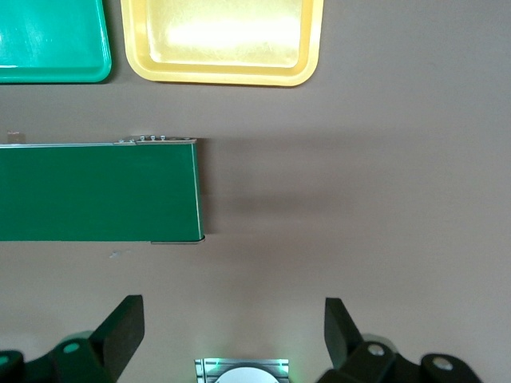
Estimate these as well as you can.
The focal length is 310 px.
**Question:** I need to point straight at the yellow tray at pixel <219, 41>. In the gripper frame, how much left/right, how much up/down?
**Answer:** You'd move 1.6in left and 9.5in up.

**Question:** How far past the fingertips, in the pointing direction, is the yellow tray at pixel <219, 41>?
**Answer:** 12.1in along the approach axis.

